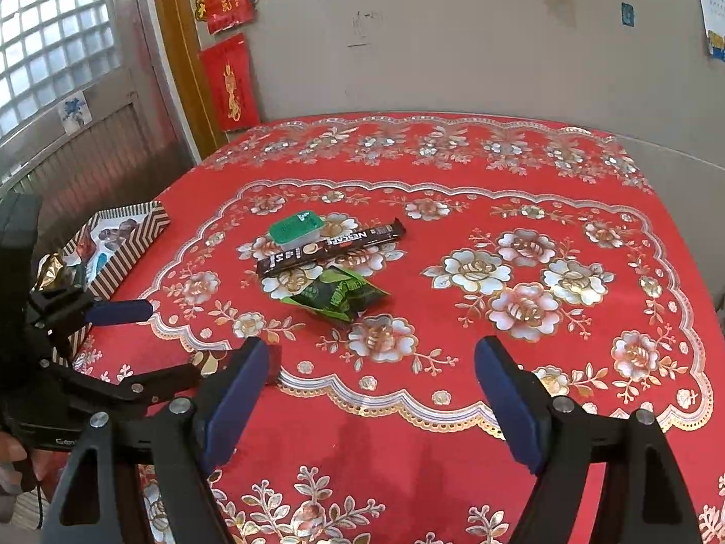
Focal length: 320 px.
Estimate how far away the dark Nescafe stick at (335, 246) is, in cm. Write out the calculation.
Physical size ≈ 14.9 cm
Opposite edges: (256, 269), (403, 227)
Size in pixels = √((403 − 256)² + (269 − 227)²) = 153 px
Depth = focal length × physical size / size in pixels = 320 × 14.9 / 153 = 31.2 cm
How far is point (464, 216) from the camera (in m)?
0.32
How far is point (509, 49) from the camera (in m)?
0.46
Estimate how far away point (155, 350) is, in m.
0.23
